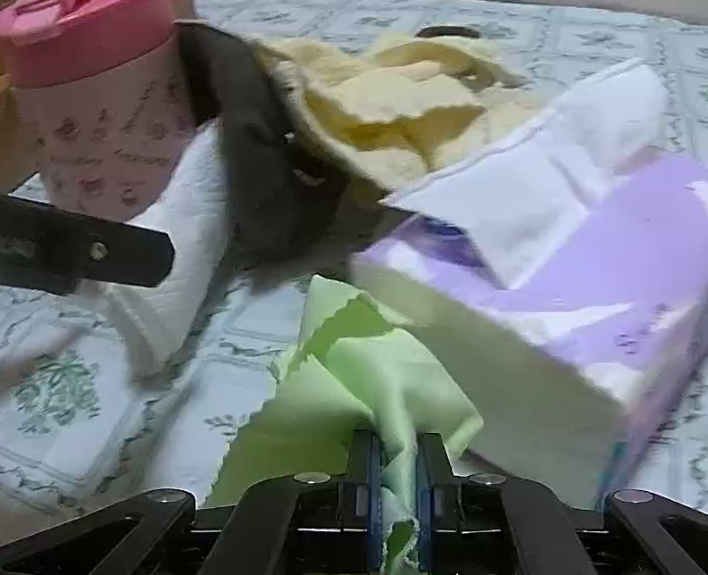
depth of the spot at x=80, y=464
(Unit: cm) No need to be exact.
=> 23 centimetres
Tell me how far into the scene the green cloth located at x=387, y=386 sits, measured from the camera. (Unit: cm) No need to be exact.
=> 14 centimetres
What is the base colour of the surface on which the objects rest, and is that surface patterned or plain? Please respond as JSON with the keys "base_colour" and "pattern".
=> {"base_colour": "pale blue-white", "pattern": "patterned"}
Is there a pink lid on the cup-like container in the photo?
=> Yes, the container has a pink lid.
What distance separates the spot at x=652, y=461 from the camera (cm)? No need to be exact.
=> 21 centimetres
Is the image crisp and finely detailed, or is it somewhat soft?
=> The image is somewhat soft, with blurred fine detail.
